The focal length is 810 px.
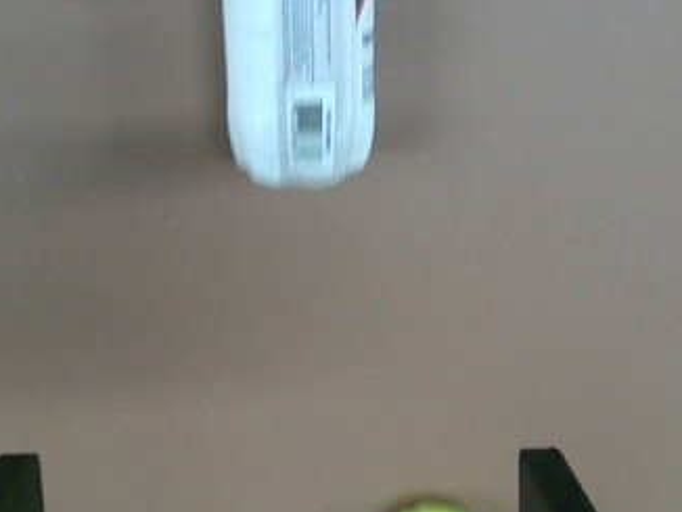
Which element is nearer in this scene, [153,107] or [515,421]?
[153,107]

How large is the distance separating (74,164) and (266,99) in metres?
0.149

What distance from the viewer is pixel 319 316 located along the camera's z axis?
1.669 ft

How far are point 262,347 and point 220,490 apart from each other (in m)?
0.118

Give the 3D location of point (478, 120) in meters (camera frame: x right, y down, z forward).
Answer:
(0.077, -0.077, 0.451)

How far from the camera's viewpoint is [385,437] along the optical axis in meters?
0.550

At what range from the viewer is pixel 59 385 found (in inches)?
21.01

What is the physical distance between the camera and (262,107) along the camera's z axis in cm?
38.0

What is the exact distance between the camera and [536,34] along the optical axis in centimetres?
42.8

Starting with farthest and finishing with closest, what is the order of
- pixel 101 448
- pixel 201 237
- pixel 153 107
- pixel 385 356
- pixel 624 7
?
pixel 101 448
pixel 385 356
pixel 201 237
pixel 153 107
pixel 624 7

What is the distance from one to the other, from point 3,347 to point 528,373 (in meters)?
0.335

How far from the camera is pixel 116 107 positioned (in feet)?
1.472

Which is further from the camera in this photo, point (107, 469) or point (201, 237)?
point (107, 469)

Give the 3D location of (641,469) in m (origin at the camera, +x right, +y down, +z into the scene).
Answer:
(0.201, 0.142, 0.560)

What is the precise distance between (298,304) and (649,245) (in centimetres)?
21.4

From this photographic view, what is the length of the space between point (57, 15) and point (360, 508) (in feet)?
1.239

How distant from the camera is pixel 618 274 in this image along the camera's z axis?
0.494m

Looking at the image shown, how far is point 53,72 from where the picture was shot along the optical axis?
0.440 metres

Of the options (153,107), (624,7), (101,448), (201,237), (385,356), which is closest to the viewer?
(624,7)

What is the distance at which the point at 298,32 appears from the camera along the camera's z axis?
0.360 metres

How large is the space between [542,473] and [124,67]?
0.362m

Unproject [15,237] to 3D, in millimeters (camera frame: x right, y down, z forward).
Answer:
(-196, -12, 486)

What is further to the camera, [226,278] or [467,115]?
[226,278]
